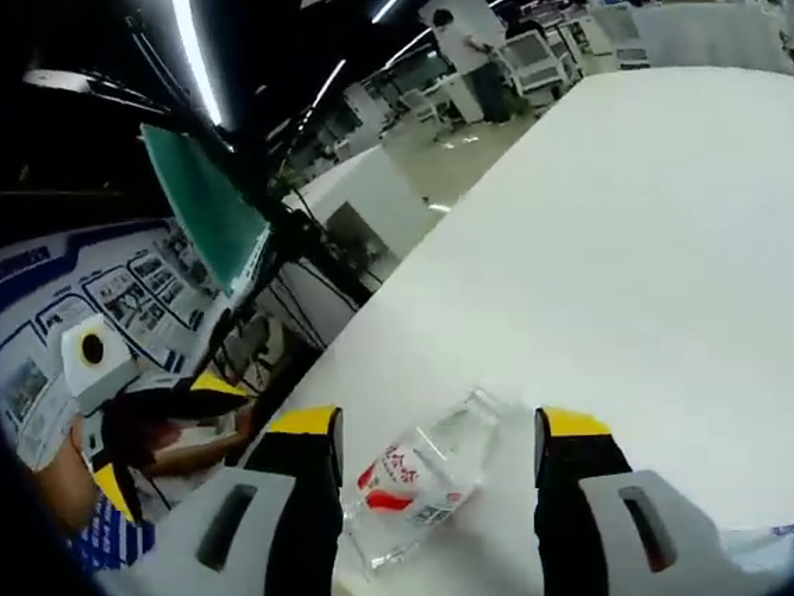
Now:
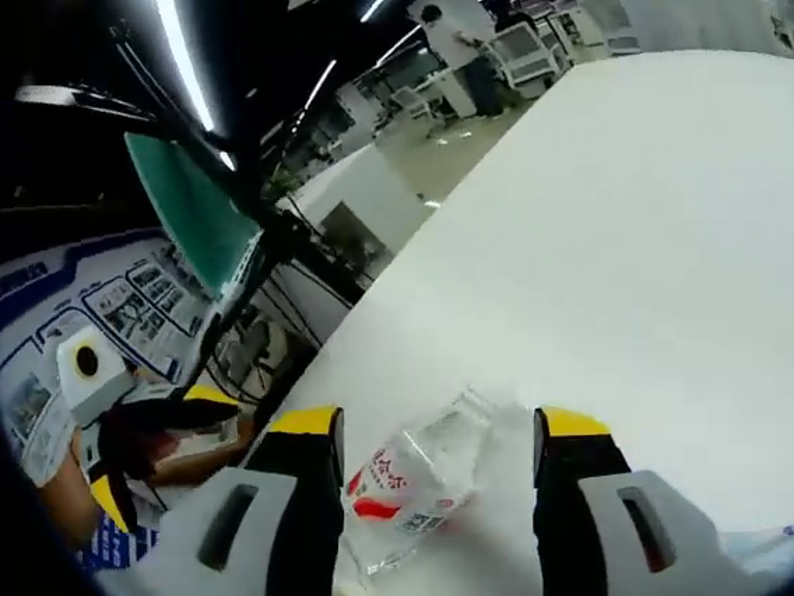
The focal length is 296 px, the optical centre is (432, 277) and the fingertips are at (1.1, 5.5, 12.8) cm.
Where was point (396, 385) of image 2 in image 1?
[402, 385]
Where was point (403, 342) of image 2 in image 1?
[410, 344]
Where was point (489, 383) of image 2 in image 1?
[494, 383]
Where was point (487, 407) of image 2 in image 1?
[496, 406]
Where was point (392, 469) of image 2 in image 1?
[405, 463]
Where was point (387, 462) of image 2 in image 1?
[401, 456]
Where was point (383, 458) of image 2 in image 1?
[397, 452]
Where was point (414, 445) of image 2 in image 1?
[426, 440]
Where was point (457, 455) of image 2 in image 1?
[465, 452]
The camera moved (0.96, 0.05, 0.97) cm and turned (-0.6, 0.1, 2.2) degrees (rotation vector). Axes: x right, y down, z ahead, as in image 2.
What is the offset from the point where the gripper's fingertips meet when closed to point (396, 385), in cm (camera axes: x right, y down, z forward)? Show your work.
Match in image 1: (402, 385)
Lens distortion: too large to triangulate
Depth ≈ 25.3 cm
Right of the camera ≈ -3.2 cm
Down from the camera ≈ 9.7 cm
Offset = (right, down, depth) − fingertips = (-3.2, 9.7, 25.3) − (1.1, 5.5, 12.8) = (-4.3, 4.2, 12.5) cm
If I closed now, would that point be between the fingertips? no
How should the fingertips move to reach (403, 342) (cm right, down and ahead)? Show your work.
Match in image 1: (410, 344)
Lens distortion: small
With the camera's turn undone = (410, 344) rotated by (0.6, -0.1, -2.2) degrees = (412, 342)
Parallax in x = 412 − 403 = 9 px, too small to triangulate
Depth ≈ 28.7 cm
Right of the camera = (x − centre x) × depth / focal length = (403 − 432) × 28.7 / 296 = -2.8 cm
Down from the camera = (y − centre y) × depth / focal length = (342 − 277) × 28.7 / 296 = 6.3 cm
Offset = (right, down, depth) − fingertips = (-2.8, 6.3, 28.7) − (1.1, 5.5, 12.8) = (-3.9, 0.8, 15.9) cm
If I closed now, would that point be between the fingertips? no
